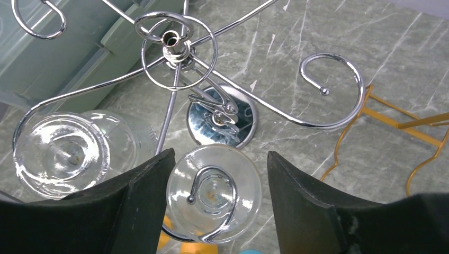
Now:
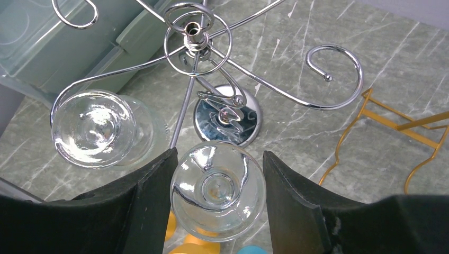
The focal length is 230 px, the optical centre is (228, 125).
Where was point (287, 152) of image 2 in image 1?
[285, 152]
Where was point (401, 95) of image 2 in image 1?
[403, 91]
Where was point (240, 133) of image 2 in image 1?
[236, 133]
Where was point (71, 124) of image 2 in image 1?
[36, 153]
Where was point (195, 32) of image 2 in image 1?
[174, 42]
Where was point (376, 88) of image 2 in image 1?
[377, 83]
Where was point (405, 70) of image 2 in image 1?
[407, 64]
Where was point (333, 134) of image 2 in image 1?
[332, 133]
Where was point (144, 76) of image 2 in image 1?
[134, 77]
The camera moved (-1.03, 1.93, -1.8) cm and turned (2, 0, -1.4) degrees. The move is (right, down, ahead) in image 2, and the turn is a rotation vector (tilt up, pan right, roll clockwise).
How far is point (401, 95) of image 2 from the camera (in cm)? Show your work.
Same point in image 1: (403, 91)
Lens distortion: small
With the camera's turn undone = (403, 91) rotated by (-2, 0, 1.4) degrees = (403, 103)
Disparity in y = 103 - 95 = 8 px, too small to triangulate
Depth ~ 49.0 cm
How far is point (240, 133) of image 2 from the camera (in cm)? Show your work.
Same point in image 1: (236, 133)
Lens distortion: small
With the camera's turn undone = (236, 133) rotated by (-2, 0, 1.4) degrees = (236, 141)
Disparity in y = 141 - 133 = 8 px, too small to triangulate
Depth ~ 48.0 cm
